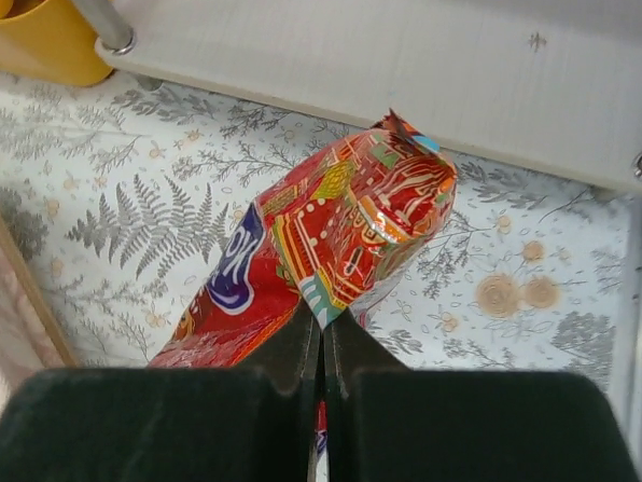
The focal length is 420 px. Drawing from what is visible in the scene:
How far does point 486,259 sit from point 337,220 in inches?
12.22

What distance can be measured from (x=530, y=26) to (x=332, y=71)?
0.18 metres

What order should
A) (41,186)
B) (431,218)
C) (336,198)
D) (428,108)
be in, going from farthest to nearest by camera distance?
(41,186) → (428,108) → (336,198) → (431,218)

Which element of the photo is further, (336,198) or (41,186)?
(41,186)

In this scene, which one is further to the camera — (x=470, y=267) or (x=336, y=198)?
(x=470, y=267)

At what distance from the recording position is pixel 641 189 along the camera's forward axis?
1.115 ft

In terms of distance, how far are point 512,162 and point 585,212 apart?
0.366 ft

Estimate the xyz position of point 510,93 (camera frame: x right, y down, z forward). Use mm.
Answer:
(160, -125, 355)

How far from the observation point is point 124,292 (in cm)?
39.4

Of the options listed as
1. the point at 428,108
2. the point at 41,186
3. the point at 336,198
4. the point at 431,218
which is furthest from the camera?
the point at 41,186

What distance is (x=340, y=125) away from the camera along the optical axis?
42.0 centimetres

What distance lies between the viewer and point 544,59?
0.36 metres

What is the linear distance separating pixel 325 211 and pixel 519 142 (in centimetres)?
28.1

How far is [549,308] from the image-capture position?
383 millimetres

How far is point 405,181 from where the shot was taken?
0.11 meters

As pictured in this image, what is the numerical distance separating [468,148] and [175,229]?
0.28m

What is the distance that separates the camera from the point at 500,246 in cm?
39.5

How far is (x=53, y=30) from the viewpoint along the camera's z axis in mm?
341

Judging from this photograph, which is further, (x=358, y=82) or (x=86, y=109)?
(x=86, y=109)

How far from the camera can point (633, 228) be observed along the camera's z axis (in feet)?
1.30

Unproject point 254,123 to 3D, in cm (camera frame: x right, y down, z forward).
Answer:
(-6.6, -11.7, 42.2)

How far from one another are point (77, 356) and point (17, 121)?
0.802ft

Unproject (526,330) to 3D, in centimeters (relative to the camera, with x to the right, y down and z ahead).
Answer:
(18.7, 8.2, 38.0)
